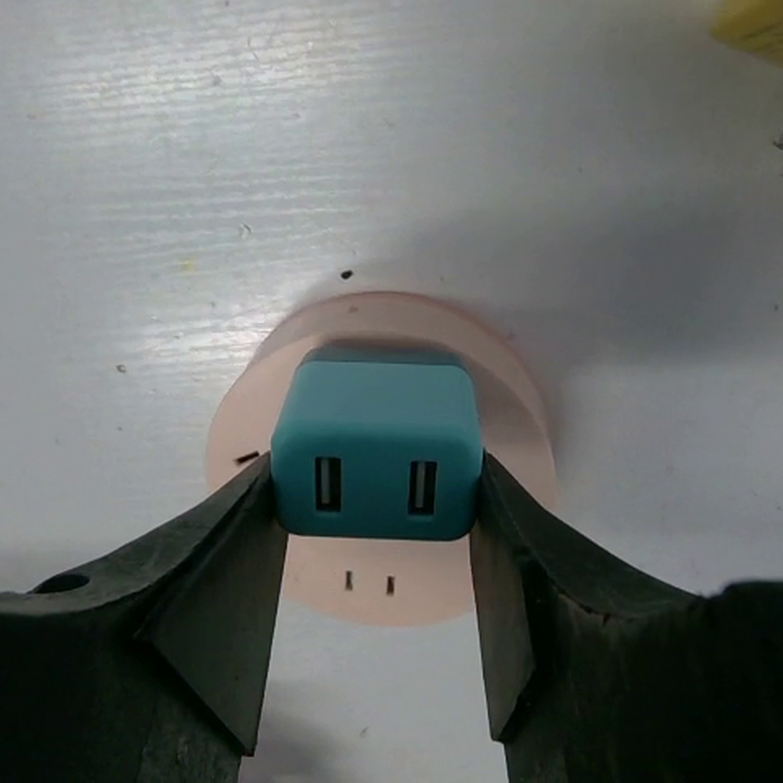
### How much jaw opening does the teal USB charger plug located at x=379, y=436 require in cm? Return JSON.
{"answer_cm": 4.0}

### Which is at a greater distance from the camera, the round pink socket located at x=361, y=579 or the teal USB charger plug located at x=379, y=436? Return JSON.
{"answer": "round pink socket"}

